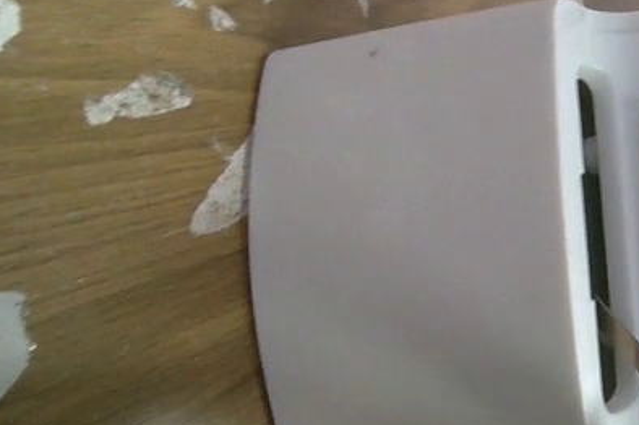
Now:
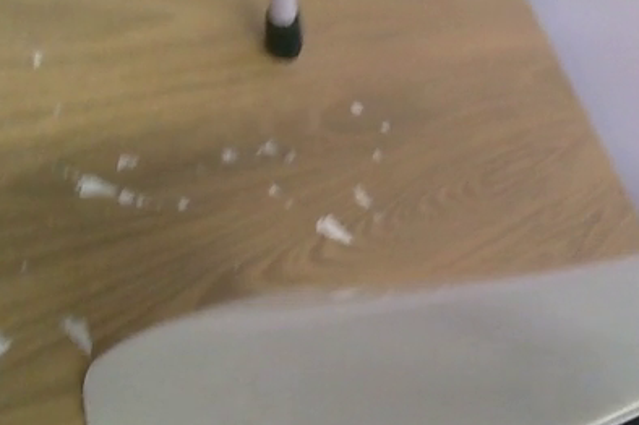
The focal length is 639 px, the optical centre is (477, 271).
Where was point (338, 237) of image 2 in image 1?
hidden
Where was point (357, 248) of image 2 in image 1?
hidden
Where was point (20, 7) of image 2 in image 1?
out of view
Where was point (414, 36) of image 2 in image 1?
out of view
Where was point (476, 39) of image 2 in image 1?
out of view
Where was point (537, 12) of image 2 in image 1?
out of view
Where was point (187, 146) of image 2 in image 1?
out of view
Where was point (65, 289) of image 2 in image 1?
out of view
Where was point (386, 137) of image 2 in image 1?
out of view
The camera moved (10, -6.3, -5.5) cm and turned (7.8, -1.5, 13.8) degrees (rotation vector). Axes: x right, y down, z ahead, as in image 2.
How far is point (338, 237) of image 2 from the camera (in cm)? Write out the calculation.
Match in image 1: hidden, so can't triangulate
Estimated depth ~ 33.2 cm
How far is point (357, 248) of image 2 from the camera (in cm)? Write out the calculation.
Match in image 1: hidden, so can't triangulate
Estimated depth ~ 34.1 cm
